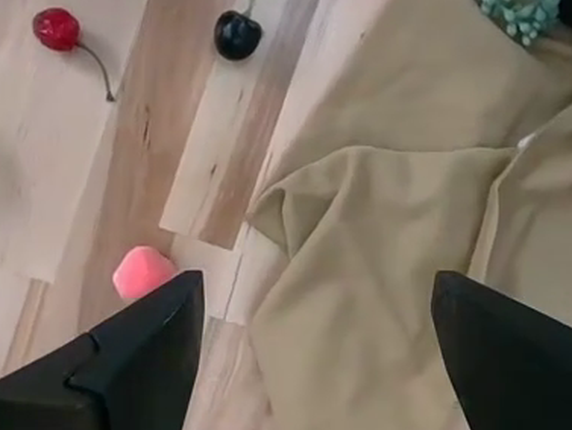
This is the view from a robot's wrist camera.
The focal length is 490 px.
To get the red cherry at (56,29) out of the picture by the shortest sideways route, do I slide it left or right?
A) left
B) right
A)

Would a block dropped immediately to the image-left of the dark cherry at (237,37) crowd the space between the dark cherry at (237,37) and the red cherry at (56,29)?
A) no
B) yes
B)

